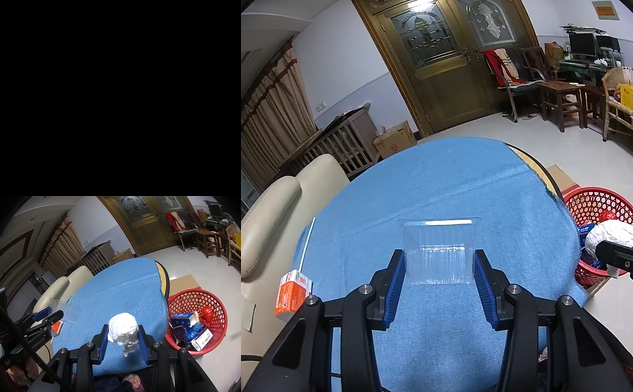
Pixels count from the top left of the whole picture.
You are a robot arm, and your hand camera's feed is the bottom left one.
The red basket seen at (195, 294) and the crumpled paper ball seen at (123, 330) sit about 34 cm from each other.
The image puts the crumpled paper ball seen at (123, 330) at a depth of 9 cm.
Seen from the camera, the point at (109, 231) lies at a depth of 202 cm.
